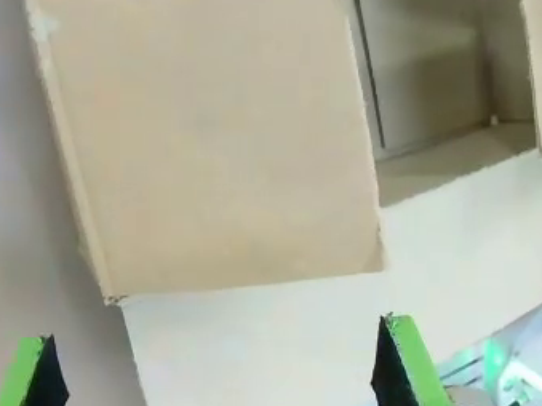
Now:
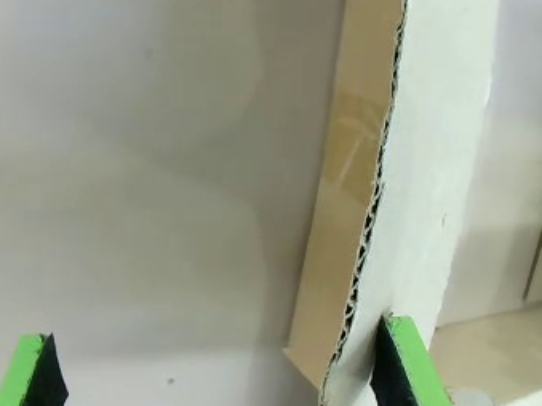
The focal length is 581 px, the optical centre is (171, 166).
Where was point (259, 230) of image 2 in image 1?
[1, 146]
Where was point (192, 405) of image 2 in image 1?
[15, 328]
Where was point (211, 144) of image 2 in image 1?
out of view
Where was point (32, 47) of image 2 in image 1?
out of view
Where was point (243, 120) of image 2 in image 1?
out of view
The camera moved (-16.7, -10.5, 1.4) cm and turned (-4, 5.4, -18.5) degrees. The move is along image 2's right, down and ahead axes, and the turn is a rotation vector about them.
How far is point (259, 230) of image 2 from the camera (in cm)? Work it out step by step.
Match in image 1: (1, 146)
Lens distortion: small
Corrected for the turn = (1, 146) rotated by (4, -5.4, 18.5) degrees = (-38, 40)
Disparity in x = -38 − 259 = -297 px
Pixels from centre = -38 − 171 = -209 px
Depth = (focal length × move right − pixels from centre × move ahead) / disparity = (581 × (-16.7) − (-209) × 1.4) / (-297) = (-9702.7 − (-292.6)) / (-297) = -9410.1 / (-297) = 31.7 cm
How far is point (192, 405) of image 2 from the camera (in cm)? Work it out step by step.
Match in image 1: (15, 328)
Lens distortion: too large to triangulate
Estimated depth ≈ 32.7 cm
